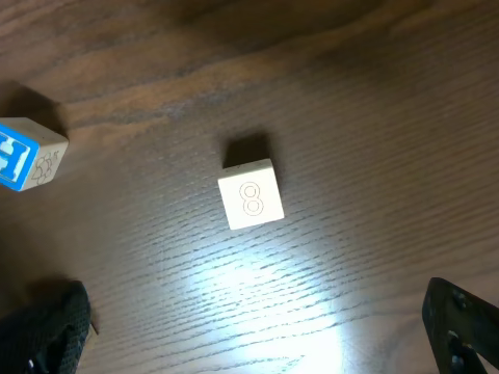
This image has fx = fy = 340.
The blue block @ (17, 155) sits 0.156m from the gripper's fingertips.
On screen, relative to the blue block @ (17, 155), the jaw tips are lower.
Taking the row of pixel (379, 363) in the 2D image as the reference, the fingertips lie above it.
